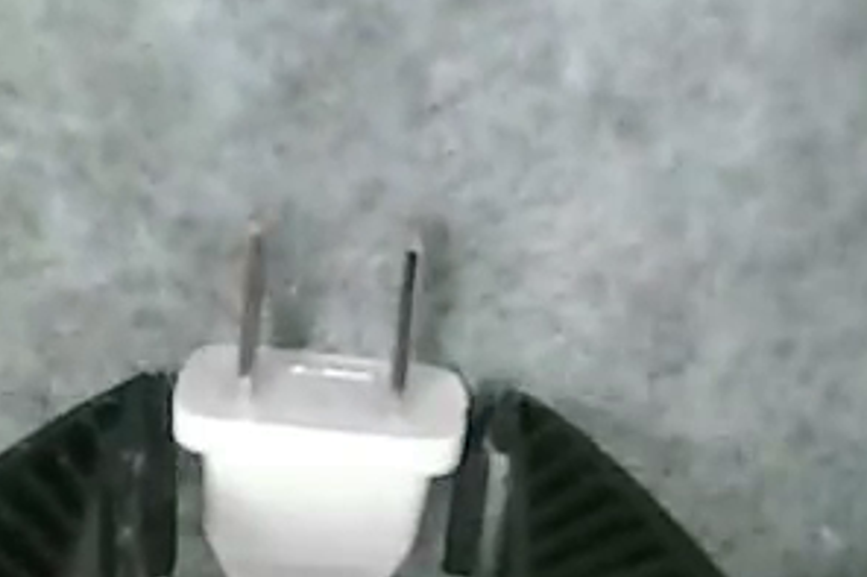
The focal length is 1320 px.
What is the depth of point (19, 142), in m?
0.112
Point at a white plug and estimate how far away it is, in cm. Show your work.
Position in the image: (323, 449)
Edge pixels: (174, 431), (413, 534)
Span in pixels = √((413 - 174)² + (534 - 431)²) = 260 px
True span ≈ 2.3 cm
Depth = focal length · true span / span in pixels = 1320 · 2.3 / 260 = 11.7 cm
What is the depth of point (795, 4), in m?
0.105
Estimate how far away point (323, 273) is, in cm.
11.7
